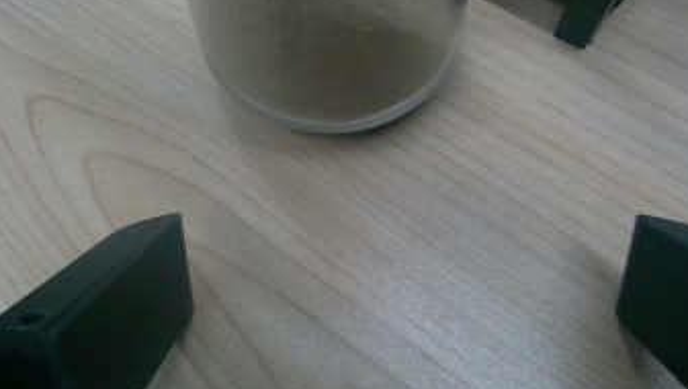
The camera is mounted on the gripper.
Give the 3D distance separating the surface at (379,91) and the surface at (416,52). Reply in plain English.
0.009 m
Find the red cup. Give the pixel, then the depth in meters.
There isn't a red cup in this view.
